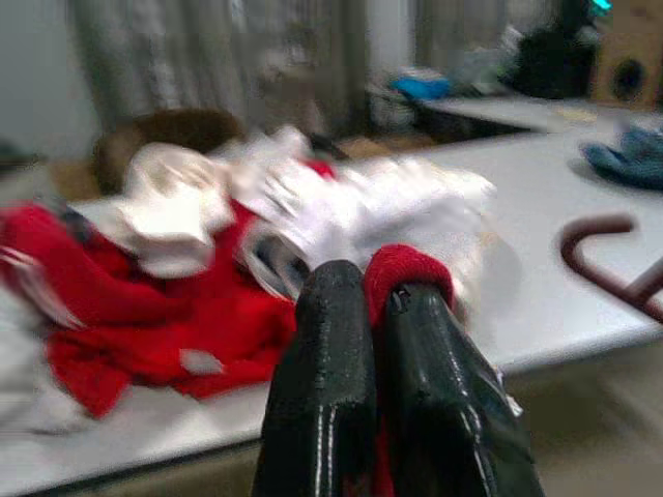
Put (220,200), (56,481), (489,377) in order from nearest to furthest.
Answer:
1. (489,377)
2. (56,481)
3. (220,200)

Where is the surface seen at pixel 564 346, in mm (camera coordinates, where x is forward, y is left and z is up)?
(374, -203, -88)

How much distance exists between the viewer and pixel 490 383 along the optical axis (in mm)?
62

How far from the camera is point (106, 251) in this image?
0.31 meters

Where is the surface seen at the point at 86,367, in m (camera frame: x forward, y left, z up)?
(0.310, 0.184, -0.088)

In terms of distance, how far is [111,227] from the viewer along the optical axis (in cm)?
32.1

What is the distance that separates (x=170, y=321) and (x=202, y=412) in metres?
0.08

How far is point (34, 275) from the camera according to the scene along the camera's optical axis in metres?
0.28

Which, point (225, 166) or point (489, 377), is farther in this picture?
point (225, 166)

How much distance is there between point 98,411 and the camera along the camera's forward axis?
0.31 m

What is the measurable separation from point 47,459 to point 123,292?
12.4 cm

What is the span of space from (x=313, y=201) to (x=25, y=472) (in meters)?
0.29

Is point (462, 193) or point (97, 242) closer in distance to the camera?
point (97, 242)

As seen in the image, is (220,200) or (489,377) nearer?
(489,377)

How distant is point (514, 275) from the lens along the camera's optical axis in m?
0.47

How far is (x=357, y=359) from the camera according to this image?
0.205 ft

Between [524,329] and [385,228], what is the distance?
0.531 feet

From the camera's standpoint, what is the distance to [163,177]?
0.44m

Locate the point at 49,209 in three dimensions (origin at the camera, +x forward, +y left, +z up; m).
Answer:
(0.309, 0.211, 0.028)

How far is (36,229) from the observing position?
11.28 inches

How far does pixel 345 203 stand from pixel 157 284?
172mm

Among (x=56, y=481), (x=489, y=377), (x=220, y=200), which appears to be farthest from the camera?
(x=220, y=200)

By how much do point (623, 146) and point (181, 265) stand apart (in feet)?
2.44
